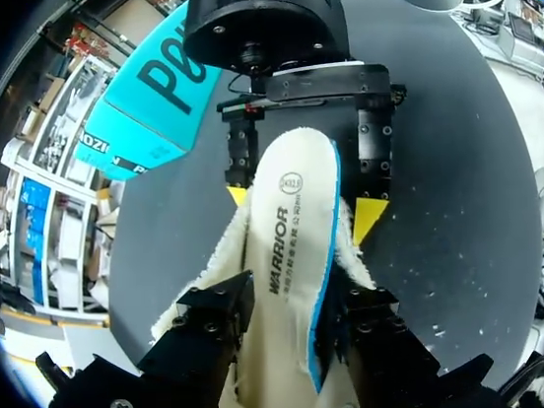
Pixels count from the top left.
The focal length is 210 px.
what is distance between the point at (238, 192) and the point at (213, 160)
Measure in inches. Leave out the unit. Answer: 3.8
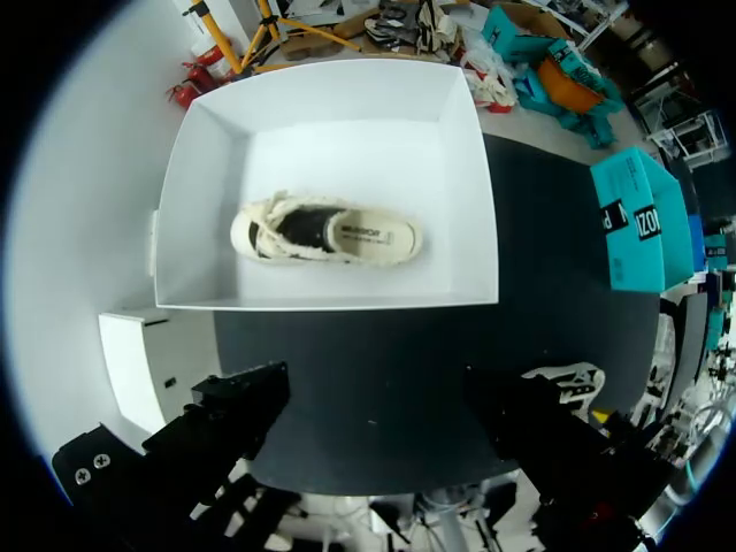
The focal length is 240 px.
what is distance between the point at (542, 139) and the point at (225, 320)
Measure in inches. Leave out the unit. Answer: 71.7
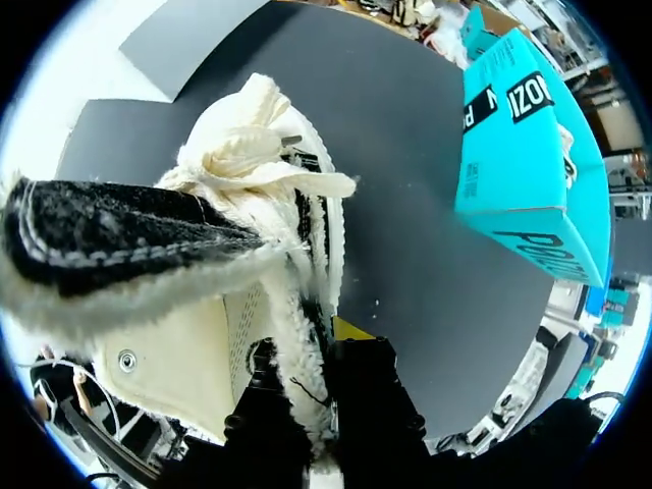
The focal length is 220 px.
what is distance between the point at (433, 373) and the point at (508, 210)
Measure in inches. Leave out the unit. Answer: 9.8
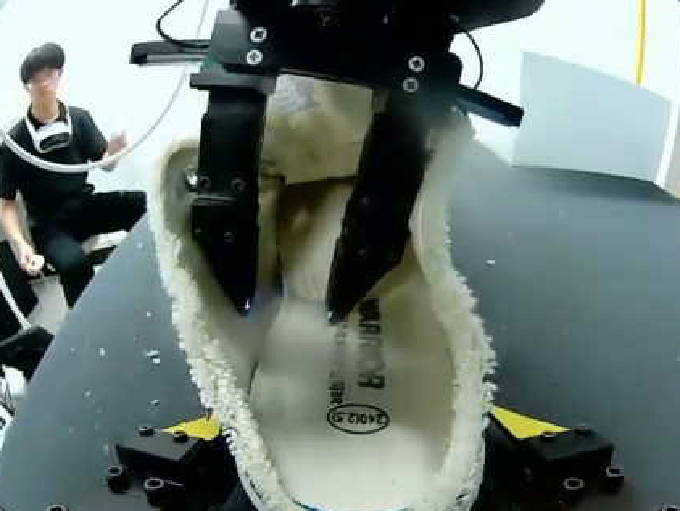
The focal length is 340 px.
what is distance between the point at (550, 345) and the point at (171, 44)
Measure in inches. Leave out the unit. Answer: 7.8
